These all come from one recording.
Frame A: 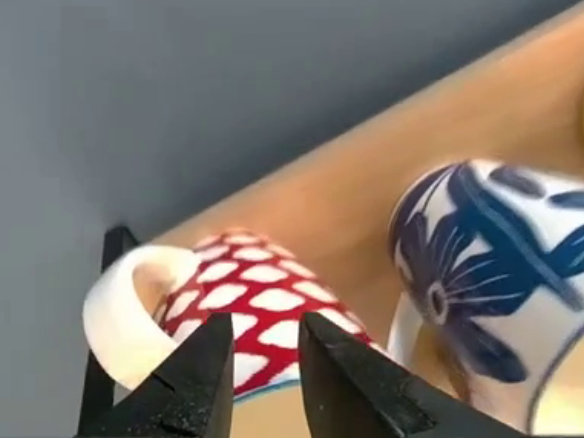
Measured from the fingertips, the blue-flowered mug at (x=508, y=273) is 9 centimetres away.
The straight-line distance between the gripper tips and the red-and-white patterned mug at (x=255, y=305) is 5 centimetres.
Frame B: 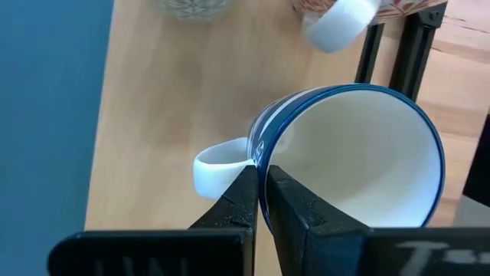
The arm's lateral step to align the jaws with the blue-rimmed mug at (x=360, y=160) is 5 centimetres to the right.
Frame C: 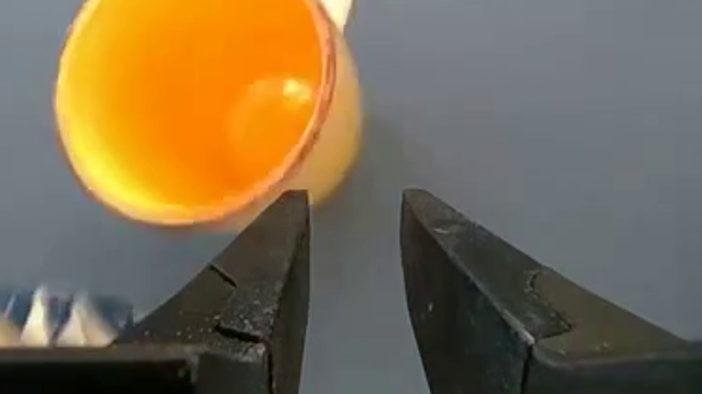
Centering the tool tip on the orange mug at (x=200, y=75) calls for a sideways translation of 5 centimetres to the left.
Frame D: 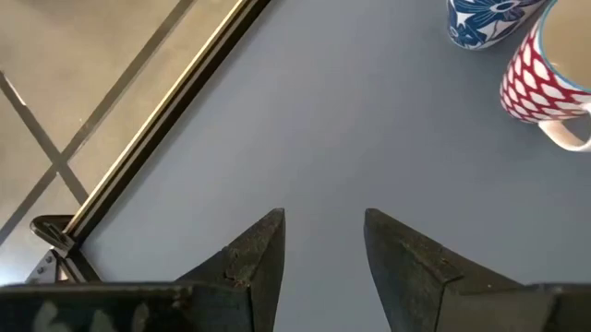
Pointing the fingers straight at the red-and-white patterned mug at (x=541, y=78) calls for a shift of 16 centimetres to the right and 4 centimetres up.
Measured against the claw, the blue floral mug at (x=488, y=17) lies right.
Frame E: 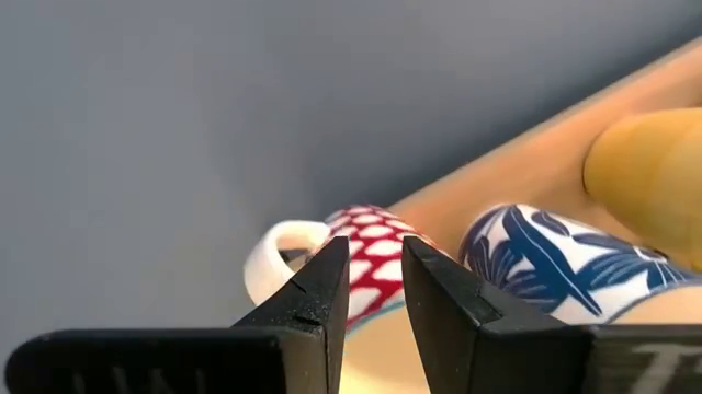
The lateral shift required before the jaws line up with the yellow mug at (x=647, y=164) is 15 centimetres to the right.
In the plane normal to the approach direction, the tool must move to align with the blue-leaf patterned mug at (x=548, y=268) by 8 centimetres to the right and 3 centimetres down.
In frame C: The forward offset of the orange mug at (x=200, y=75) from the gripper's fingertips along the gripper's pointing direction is 13 centimetres.
